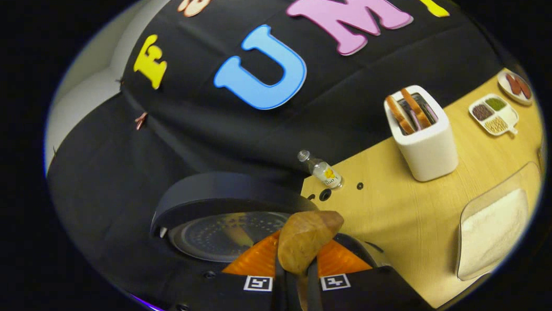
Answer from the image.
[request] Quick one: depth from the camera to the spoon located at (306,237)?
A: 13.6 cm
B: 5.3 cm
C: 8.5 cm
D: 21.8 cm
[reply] C
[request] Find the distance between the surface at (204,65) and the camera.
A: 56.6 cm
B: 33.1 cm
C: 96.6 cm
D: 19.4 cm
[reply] A
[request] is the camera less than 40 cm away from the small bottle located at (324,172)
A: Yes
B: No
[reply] B
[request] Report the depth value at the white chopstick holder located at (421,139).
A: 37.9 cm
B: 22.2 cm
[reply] B
